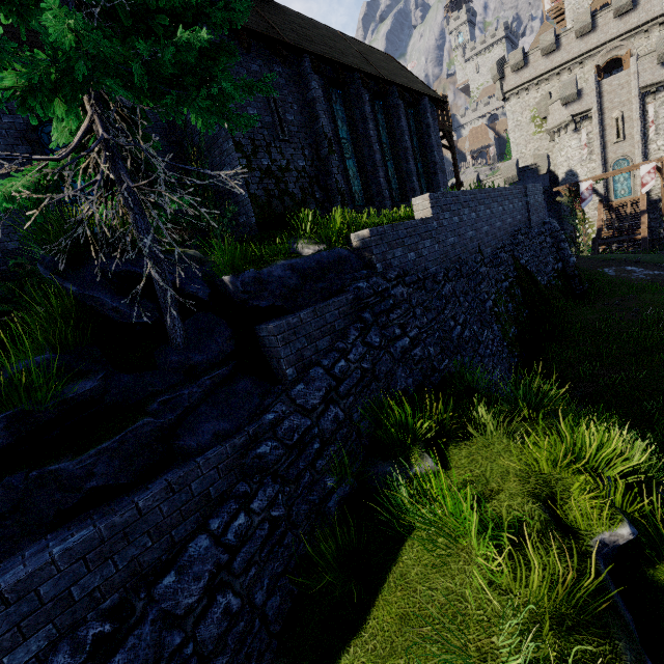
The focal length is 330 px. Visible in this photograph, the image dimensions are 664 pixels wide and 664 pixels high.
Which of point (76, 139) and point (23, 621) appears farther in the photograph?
point (76, 139)

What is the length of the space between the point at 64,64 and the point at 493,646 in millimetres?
6572

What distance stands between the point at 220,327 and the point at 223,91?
3145 mm

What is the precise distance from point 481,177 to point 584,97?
132 feet

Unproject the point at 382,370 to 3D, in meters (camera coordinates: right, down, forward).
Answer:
(0.96, 0.74, 6.31)

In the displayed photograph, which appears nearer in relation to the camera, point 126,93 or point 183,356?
point 126,93

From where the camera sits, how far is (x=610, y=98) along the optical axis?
104ft

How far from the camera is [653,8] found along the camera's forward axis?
3038cm

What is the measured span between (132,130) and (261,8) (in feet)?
34.2

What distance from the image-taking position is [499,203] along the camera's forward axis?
13.1 metres

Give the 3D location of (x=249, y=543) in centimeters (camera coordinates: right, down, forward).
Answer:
(-105, 269, 423)

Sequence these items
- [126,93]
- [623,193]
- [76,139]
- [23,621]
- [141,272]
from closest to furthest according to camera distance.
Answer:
[23,621] → [126,93] → [76,139] → [141,272] → [623,193]

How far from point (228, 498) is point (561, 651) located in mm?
3674

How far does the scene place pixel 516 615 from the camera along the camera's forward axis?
103 inches

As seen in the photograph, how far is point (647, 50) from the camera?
31.6 metres

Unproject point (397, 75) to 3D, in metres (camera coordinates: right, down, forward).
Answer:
(3.35, -13.05, 16.88)

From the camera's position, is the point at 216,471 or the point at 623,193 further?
the point at 623,193

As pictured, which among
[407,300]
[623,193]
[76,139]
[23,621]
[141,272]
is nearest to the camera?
[23,621]

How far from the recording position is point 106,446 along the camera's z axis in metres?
3.60

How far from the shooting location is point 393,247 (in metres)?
7.55

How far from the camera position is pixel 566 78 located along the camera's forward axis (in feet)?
117

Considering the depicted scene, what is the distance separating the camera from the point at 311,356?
18.5 ft

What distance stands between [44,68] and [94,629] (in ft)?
18.6
